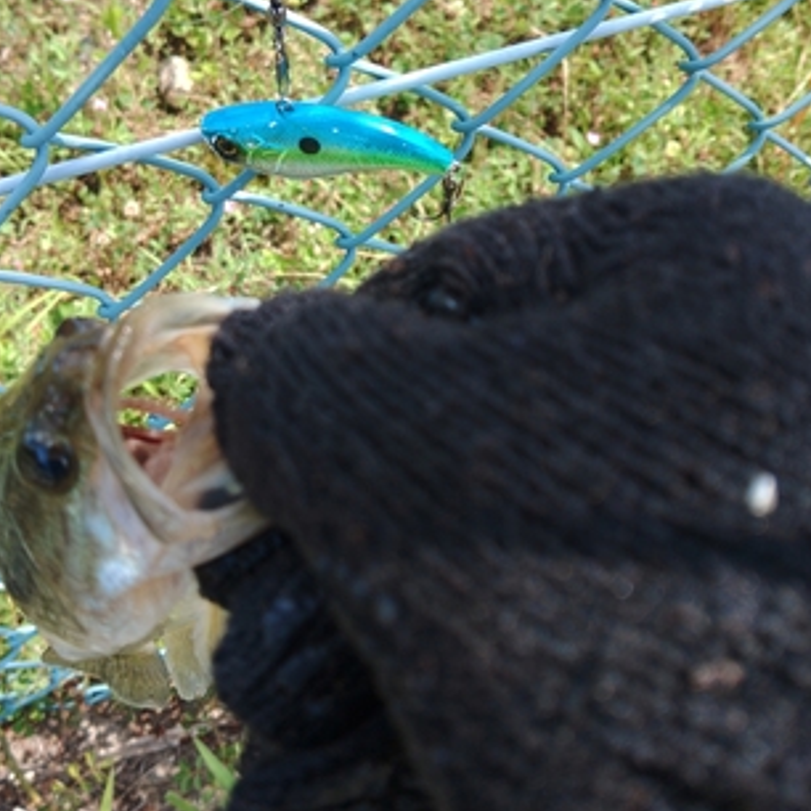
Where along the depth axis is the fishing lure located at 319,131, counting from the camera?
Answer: 406 millimeters
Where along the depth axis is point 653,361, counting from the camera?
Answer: 305 millimeters
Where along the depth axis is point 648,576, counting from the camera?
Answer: 295 millimeters
